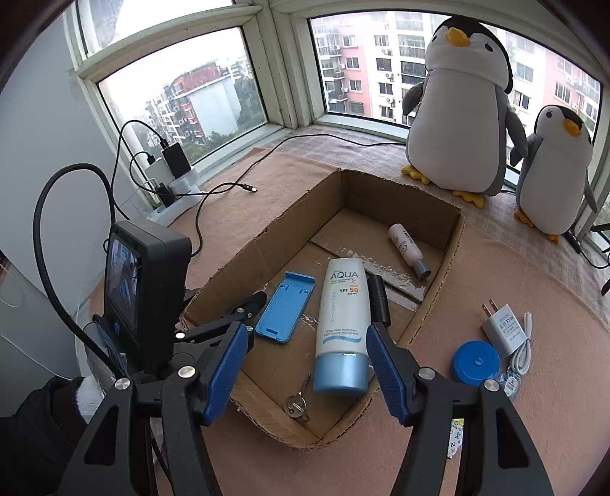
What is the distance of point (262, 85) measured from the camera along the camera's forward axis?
0.466 meters

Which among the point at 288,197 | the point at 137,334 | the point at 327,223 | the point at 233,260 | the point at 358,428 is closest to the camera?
the point at 137,334

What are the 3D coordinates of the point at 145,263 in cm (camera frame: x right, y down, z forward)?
(-7.9, -0.1, 9.7)

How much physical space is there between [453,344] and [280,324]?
0.572 feet

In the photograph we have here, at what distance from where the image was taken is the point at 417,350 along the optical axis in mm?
196

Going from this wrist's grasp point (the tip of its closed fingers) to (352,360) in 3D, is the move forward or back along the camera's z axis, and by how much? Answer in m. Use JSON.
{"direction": "forward", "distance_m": 0.038}

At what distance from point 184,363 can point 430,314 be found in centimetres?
22.4

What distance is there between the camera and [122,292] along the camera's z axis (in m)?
0.109

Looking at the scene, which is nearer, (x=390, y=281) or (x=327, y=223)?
(x=390, y=281)

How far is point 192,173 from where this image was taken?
0.406 metres

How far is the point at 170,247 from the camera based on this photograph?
10.6 cm

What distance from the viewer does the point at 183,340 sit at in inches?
5.98

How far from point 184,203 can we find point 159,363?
1.190 ft

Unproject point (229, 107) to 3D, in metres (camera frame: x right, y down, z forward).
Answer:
(-0.188, -0.385, 0.459)

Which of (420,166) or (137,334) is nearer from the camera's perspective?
(137,334)

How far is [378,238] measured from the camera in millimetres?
277

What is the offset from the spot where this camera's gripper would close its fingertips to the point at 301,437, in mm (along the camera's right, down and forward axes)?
(-5, 94, 14)

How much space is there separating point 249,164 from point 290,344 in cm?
40.0

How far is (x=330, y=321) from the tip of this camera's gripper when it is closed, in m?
0.070

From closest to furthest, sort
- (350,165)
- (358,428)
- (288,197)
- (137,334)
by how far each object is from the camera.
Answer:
(137,334)
(358,428)
(288,197)
(350,165)

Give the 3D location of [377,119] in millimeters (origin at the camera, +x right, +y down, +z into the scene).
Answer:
(169, -346, 463)

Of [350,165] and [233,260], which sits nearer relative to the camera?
[233,260]

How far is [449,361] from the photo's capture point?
181 millimetres

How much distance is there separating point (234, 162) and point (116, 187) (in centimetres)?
27.2

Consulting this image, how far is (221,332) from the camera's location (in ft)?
0.584

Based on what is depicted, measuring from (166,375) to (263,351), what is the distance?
0.113 meters

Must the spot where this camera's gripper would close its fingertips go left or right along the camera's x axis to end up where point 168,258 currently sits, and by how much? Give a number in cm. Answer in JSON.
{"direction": "left", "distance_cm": 7.1}
